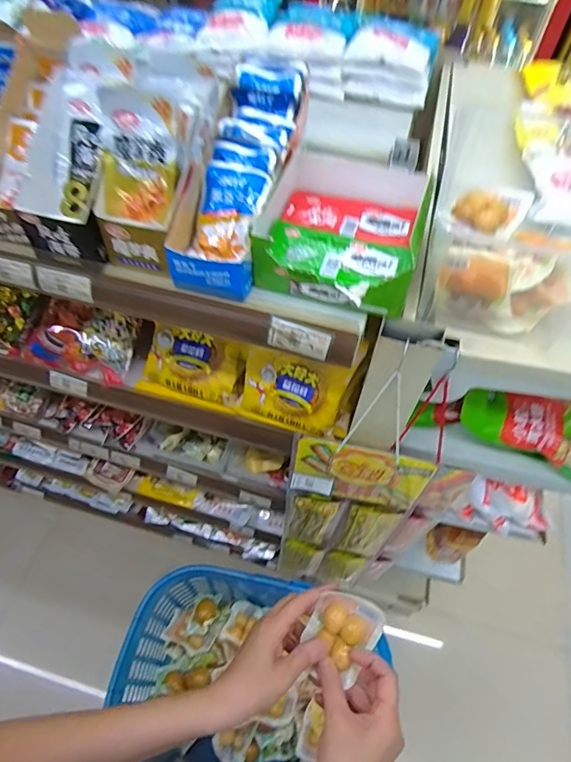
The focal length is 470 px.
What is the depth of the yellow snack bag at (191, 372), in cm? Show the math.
Edges: (146, 356), (243, 382)
Real span ≈ 13.8 cm
Span in pixels = √((243 - 146)² + (382 - 356)²) = 100 px
Depth = focal length · real span / span in pixels = 470 · 13.8 / 100 = 64.9 cm
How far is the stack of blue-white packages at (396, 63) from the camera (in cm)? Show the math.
Edges: (343, 54), (432, 71)
Real span ≈ 13.1 cm
Span in pixels = √((432 - 343)² + (71 - 54)²) = 91 px
Depth = focal length · real span / span in pixels = 470 · 13.1 / 91 = 67.7 cm
